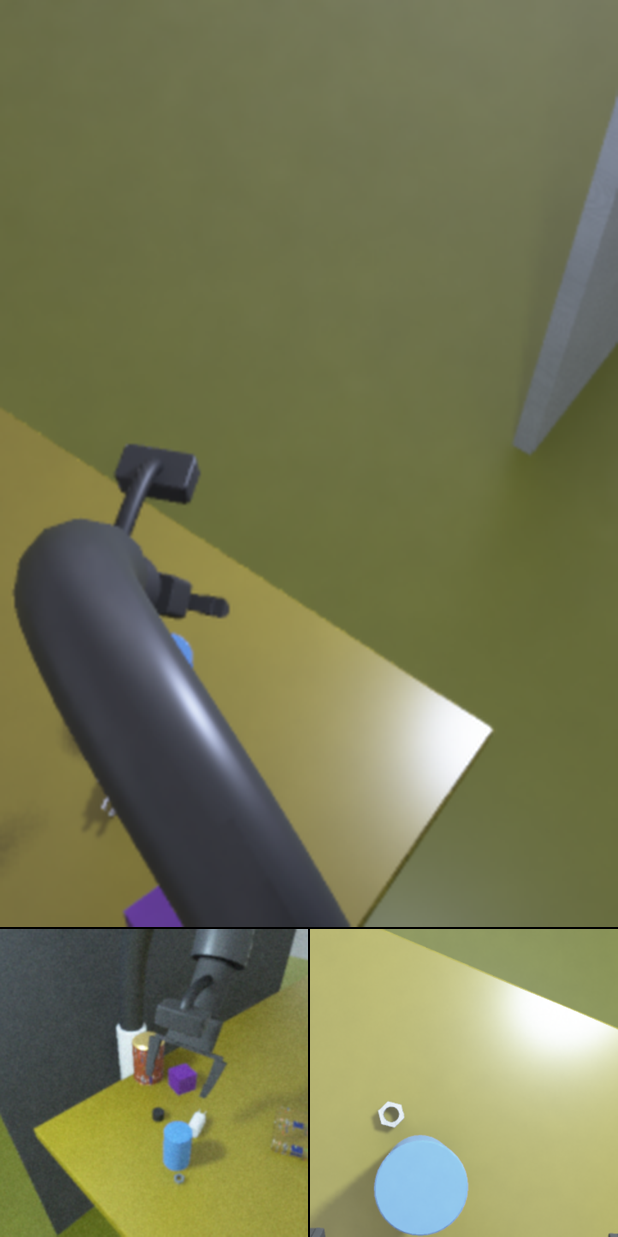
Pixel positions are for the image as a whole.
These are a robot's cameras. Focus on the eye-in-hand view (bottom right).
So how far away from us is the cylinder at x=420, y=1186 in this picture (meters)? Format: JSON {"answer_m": 0.208}
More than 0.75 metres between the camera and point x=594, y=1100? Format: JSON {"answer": false}
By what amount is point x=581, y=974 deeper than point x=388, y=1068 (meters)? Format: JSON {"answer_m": 0.998}
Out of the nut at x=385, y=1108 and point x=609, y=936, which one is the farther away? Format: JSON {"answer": "point x=609, y=936"}
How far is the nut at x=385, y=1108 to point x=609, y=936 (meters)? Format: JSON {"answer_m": 1.259}
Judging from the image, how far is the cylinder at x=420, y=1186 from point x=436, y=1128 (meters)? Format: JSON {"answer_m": 0.085}
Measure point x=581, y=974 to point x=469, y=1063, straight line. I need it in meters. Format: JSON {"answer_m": 1.107}
